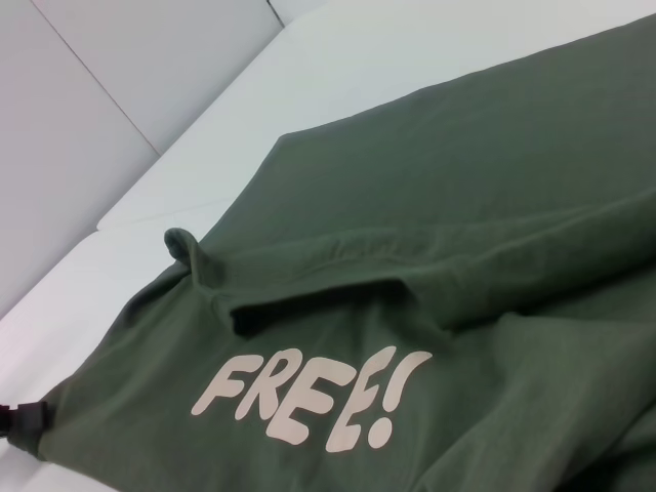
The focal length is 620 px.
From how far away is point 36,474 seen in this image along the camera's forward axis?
45.0cm

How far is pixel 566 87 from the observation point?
43.2cm

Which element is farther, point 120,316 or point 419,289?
point 120,316

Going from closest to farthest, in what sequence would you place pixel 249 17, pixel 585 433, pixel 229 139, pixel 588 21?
pixel 585 433, pixel 588 21, pixel 229 139, pixel 249 17

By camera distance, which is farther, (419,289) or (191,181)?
(191,181)

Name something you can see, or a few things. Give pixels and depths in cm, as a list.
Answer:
- navy green shirt (492, 185): 39.2 cm
- grey wall panel (93, 92): 93.4 cm

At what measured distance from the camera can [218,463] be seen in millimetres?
329

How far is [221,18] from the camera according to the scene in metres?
1.114

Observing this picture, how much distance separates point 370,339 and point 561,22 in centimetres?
34.7

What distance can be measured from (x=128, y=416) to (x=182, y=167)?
0.520m

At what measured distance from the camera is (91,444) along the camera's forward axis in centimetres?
41.5

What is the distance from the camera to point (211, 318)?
18.05 inches

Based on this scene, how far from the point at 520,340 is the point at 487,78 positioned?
306mm

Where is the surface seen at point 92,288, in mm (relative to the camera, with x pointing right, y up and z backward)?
(-268, -45, -693)

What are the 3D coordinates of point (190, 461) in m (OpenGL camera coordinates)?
(-0.079, -0.117, -0.343)

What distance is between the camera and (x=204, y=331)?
1.478 ft

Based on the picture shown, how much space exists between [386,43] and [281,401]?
1.803 feet

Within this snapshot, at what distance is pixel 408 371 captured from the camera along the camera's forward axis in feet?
0.980
